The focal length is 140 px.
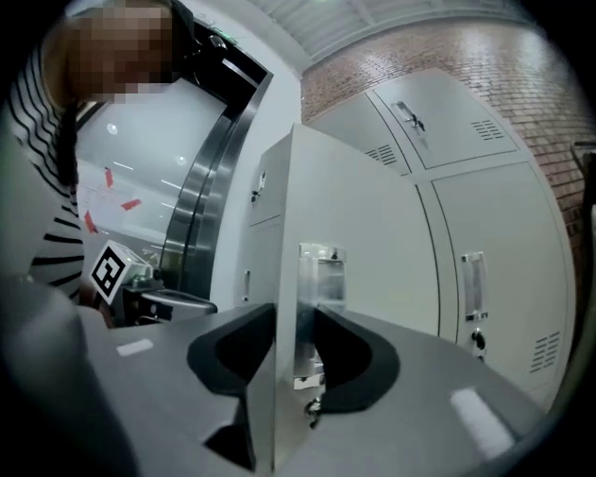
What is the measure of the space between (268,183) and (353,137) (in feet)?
1.181

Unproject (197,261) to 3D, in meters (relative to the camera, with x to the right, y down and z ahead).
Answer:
(-0.334, 0.077, 0.419)

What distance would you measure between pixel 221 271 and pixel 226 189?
0.334m

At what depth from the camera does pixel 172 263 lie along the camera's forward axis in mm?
500

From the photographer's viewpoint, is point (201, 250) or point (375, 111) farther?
point (201, 250)

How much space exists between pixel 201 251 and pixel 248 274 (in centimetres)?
18.2

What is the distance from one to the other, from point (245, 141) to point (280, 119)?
595 mm

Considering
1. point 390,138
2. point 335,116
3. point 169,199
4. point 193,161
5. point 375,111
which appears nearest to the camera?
point 390,138

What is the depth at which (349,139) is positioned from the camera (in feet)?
1.146

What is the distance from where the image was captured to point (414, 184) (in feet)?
0.728

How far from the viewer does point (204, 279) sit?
1.391ft

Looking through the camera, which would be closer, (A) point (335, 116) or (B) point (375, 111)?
(B) point (375, 111)

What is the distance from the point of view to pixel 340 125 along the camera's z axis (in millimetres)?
387

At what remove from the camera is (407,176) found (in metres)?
0.233

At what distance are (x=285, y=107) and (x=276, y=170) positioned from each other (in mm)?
1202

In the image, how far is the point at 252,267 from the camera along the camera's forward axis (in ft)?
1.559

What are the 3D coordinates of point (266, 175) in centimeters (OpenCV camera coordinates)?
(-13.8, -28.0, 59.0)

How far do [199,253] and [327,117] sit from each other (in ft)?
2.229

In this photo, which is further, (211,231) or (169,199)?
(169,199)

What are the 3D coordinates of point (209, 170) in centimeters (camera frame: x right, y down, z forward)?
(-50.5, -38.4, 68.6)

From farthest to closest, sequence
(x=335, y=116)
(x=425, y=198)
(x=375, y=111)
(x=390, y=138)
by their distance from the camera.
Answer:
(x=335, y=116), (x=375, y=111), (x=390, y=138), (x=425, y=198)

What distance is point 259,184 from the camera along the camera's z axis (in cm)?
60.6

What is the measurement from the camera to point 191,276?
393mm
